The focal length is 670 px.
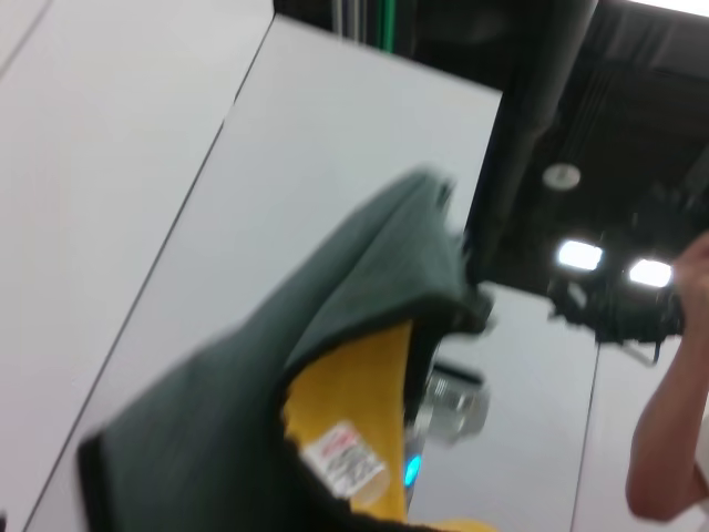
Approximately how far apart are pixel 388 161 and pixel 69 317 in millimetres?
474

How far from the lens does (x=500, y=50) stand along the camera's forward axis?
2850 mm

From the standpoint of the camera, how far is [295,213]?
93.0 centimetres

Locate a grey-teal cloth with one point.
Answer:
(277, 377)

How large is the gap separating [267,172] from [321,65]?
0.659 feet

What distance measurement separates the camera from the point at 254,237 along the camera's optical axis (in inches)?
36.05

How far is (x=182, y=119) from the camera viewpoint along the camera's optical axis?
84.6 centimetres

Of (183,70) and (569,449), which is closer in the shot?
(183,70)

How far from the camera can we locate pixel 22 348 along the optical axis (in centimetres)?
68.9

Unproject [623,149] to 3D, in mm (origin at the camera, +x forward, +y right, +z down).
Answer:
(3341, 1355, -592)

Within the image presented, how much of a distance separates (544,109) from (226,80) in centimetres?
206.5

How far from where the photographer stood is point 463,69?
299.5 centimetres

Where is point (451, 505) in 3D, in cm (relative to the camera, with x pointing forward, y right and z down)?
(130.8, 20.1, 45.6)

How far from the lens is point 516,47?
2809 mm

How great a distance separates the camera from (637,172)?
11.442ft

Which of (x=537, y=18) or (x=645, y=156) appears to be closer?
(x=537, y=18)

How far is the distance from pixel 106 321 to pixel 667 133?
300.7 cm

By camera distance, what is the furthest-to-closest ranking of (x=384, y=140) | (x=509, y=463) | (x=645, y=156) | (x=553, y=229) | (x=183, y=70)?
(x=553, y=229), (x=645, y=156), (x=509, y=463), (x=384, y=140), (x=183, y=70)
